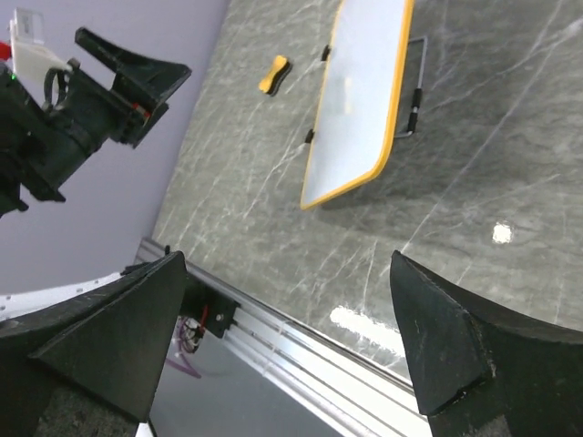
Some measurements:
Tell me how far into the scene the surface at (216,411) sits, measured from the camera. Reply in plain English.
0.590 m.
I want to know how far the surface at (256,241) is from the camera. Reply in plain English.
It's 0.626 m away.
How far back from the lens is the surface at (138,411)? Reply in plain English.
I'd say 0.107 m.
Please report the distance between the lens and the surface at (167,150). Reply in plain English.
It's roughly 0.876 m from the lens.
